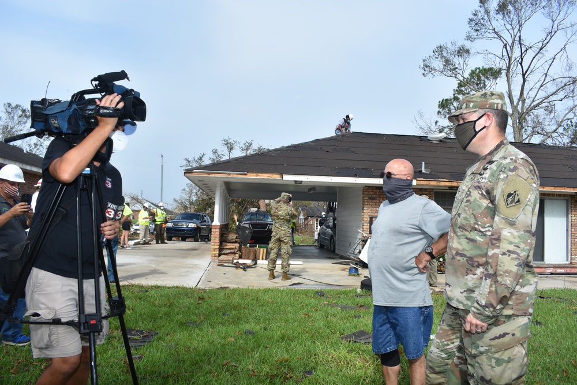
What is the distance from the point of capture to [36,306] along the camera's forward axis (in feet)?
7.19

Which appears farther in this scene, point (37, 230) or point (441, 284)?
point (441, 284)

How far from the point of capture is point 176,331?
475 centimetres

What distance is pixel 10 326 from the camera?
4215 mm

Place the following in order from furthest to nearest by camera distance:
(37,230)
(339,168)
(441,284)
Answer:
(339,168) > (441,284) > (37,230)

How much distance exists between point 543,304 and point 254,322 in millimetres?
4890

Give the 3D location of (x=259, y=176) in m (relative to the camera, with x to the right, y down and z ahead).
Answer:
(-0.83, -0.46, 11.91)

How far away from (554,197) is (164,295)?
12.9m

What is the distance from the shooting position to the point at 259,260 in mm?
13023

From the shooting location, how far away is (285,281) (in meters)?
9.47

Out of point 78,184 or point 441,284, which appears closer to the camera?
point 78,184

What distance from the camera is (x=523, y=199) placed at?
2080 mm

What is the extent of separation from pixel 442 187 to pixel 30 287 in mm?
12536

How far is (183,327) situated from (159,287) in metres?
2.88

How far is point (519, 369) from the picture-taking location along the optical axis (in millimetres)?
2100

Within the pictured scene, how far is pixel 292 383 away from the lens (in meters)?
3.43

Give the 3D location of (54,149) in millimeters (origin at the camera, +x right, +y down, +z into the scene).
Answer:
(-1293, -239, 2311)

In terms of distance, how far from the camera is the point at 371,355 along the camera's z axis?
4.07 m

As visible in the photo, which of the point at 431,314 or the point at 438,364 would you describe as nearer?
the point at 438,364

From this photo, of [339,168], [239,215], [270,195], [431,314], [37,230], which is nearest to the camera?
[37,230]

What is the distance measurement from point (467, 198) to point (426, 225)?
542 millimetres

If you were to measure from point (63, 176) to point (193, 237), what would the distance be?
72.3ft

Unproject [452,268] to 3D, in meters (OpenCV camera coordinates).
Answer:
(0.93, 0.43, 2.38)
